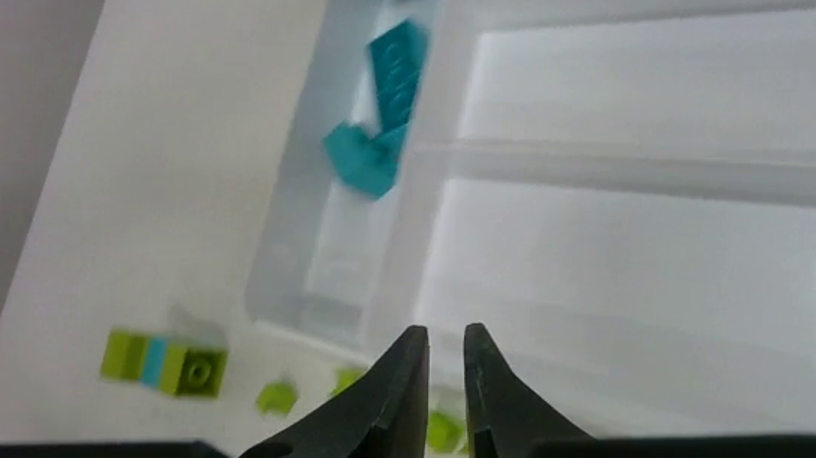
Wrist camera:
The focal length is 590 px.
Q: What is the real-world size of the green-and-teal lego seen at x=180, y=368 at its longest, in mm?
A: Approximately 75 mm.
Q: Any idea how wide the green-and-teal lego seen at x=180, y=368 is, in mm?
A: Around 33 mm, I'd say.
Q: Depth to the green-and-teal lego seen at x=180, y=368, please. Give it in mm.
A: About 351 mm from the camera.
